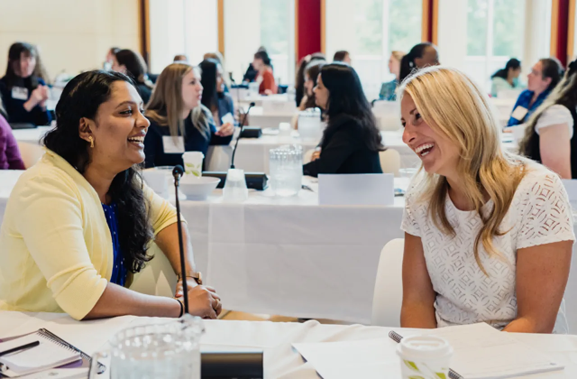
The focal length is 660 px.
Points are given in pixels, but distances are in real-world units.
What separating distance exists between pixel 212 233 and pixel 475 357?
1720 millimetres

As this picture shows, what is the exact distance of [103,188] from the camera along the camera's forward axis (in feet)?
5.59

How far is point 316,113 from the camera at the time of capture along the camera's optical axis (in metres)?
4.59

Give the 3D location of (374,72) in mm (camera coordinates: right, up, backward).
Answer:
(1519, 2062, -11594)

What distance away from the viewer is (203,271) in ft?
9.22

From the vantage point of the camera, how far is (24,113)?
5625mm

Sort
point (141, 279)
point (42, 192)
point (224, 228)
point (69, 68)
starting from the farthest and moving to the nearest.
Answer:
point (69, 68) > point (224, 228) > point (141, 279) > point (42, 192)

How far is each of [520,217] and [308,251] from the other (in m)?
1.33

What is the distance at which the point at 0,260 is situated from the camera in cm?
157

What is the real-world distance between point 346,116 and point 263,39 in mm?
8944

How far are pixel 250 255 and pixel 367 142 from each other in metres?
0.87

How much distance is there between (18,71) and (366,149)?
13.1ft

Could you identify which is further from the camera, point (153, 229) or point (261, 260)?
point (261, 260)

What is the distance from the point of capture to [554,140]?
2.93m

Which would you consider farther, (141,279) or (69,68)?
(69,68)

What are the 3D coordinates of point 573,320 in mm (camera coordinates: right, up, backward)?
(1060, -486, -2439)

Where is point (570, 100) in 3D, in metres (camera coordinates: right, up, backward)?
(1.26, 0.40, -2.93)

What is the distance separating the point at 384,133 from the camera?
5.11m

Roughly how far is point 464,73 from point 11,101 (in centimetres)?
504

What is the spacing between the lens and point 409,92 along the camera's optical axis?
151 cm

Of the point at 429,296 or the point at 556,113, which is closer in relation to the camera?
the point at 429,296

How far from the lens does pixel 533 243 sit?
4.74ft

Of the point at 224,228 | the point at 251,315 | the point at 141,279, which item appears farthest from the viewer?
the point at 251,315
